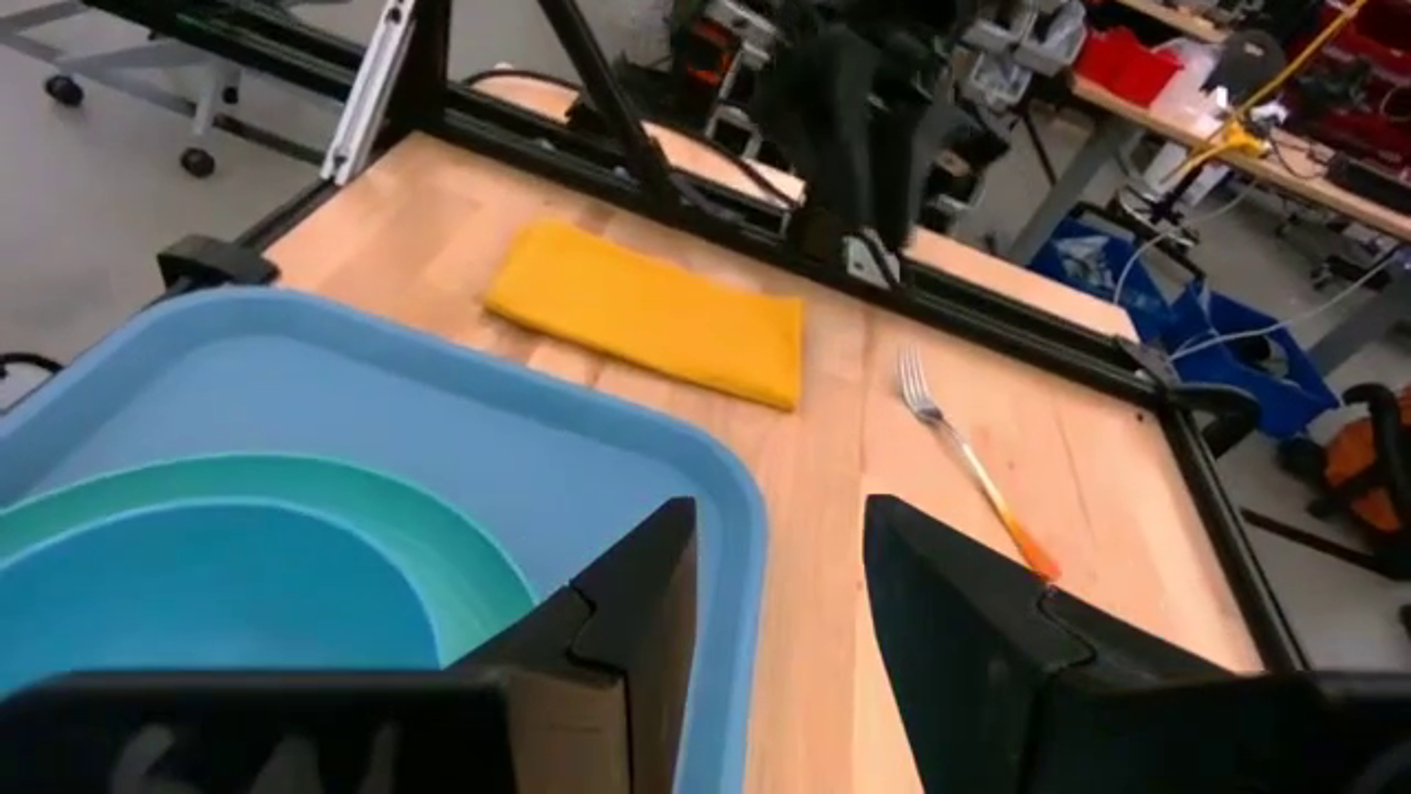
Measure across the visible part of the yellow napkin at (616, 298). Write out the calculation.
Actual size ≈ 22.3 cm
Endpoints: (506, 263), (800, 358)
Size in pixels = sqrt((800 - 506)^2 + (358 - 263)^2) = 309 px
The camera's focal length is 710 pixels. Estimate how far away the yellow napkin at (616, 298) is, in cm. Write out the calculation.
Depth = focal length * actual size / size in pixels = 710 * 22.3 / 309 = 51.2 cm
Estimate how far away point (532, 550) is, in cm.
36.8
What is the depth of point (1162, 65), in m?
1.83
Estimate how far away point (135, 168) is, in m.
1.71
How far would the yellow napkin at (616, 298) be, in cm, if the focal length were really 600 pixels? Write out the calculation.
Depth = focal length * actual size / size in pixels = 600 * 22.3 / 309 = 43.3 cm
